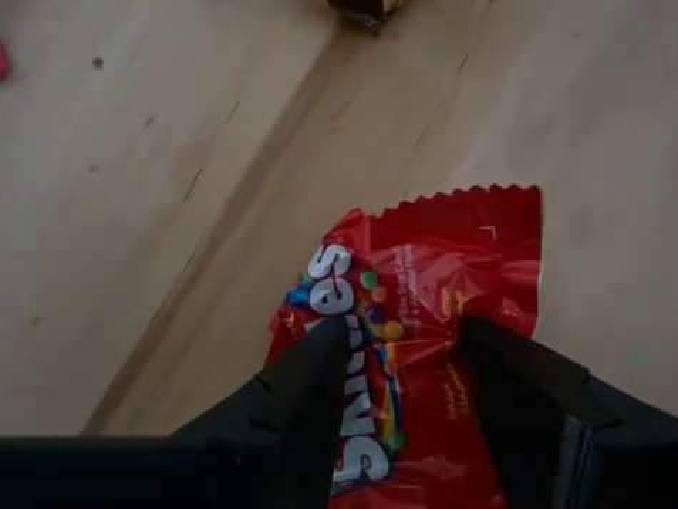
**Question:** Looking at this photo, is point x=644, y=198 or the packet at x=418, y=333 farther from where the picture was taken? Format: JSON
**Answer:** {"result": "point x=644, y=198"}

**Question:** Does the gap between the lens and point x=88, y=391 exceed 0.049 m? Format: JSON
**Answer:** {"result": true}

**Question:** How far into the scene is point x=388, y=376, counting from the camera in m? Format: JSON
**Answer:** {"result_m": 0.098}

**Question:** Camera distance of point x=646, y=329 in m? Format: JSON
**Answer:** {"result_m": 0.116}

